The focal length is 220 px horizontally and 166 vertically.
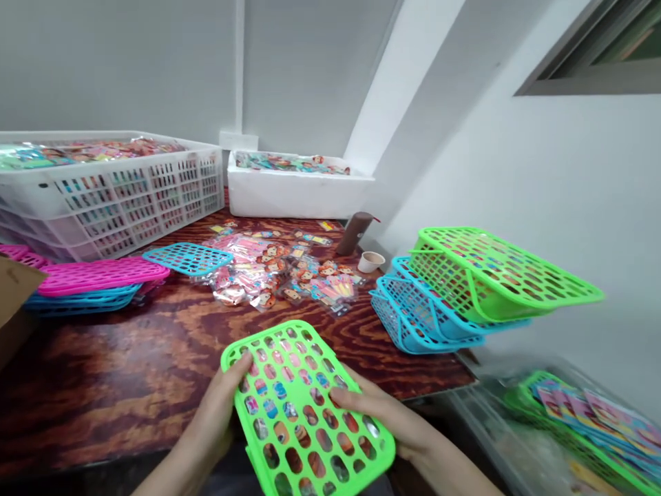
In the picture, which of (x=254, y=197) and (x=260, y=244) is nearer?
(x=260, y=244)

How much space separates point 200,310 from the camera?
0.43 meters

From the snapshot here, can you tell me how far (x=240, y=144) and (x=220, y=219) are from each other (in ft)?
1.62

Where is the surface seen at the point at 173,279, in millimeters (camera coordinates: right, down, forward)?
(-390, 106, 469)

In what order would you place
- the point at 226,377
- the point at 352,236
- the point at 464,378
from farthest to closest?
the point at 352,236 → the point at 464,378 → the point at 226,377

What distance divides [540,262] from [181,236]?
2.735 ft

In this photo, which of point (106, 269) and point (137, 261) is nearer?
point (106, 269)

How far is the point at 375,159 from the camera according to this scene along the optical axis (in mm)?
951

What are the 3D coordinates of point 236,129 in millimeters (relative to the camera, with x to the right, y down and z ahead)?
(-419, -709, 898)

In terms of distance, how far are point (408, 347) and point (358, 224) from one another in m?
0.42

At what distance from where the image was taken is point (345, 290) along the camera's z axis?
0.60 metres

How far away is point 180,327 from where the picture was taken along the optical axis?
1.267 feet

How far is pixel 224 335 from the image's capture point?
39.9 cm

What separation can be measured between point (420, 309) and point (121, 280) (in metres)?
0.59

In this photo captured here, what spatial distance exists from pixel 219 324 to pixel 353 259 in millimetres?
488

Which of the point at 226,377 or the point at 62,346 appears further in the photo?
the point at 62,346

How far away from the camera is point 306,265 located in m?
0.65

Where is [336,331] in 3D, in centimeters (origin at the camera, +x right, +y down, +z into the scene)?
(1.1, 24.6, 49.0)

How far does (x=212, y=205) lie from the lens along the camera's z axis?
789 mm

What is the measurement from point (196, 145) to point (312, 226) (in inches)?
22.47

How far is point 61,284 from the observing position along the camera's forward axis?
306 millimetres

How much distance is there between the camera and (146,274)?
1.340ft

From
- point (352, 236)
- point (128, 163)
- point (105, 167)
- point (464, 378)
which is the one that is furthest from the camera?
point (352, 236)
